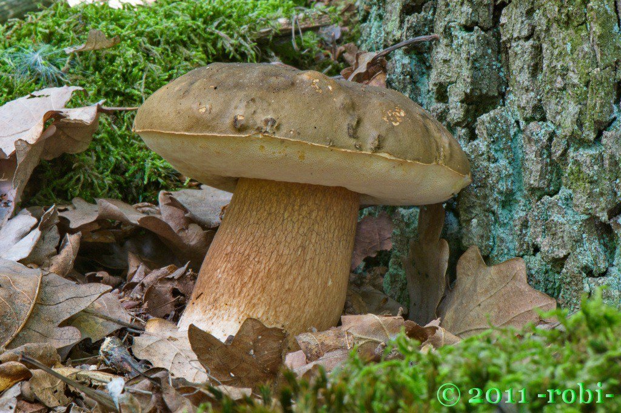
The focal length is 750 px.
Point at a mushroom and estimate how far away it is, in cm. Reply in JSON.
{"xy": [293, 183], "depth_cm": 38.4}
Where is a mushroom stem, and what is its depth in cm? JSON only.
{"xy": [277, 259], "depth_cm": 38.1}
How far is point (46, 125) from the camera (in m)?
0.453
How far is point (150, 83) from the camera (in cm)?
50.6
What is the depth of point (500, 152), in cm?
40.7
